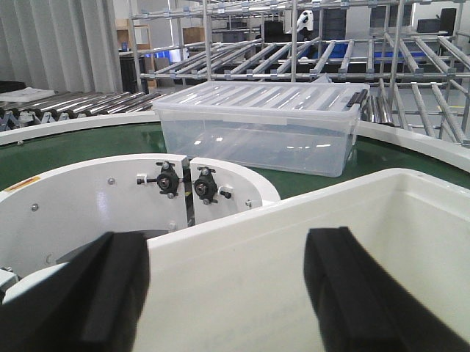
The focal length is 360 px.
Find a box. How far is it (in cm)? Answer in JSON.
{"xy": [296, 127], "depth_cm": 90.2}
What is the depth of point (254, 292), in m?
0.345
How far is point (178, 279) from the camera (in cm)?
30.4
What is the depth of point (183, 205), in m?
1.036
